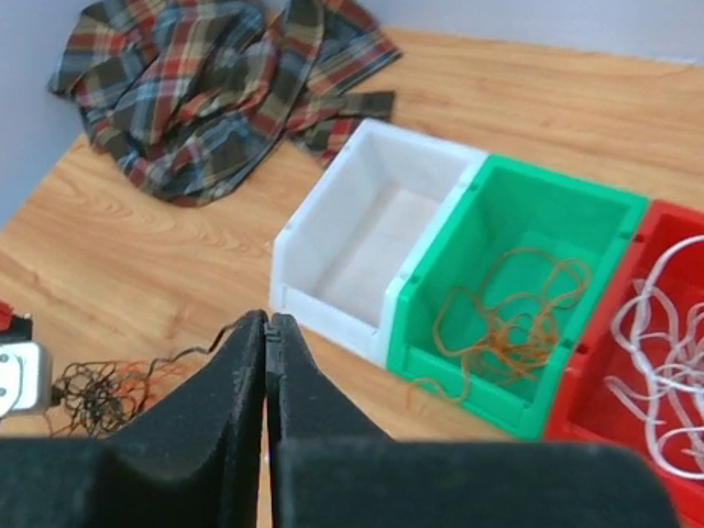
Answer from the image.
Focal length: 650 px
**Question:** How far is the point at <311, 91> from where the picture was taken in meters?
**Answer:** 0.717 m

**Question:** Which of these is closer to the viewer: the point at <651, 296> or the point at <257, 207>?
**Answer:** the point at <651, 296>

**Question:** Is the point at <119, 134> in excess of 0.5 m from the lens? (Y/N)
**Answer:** Y

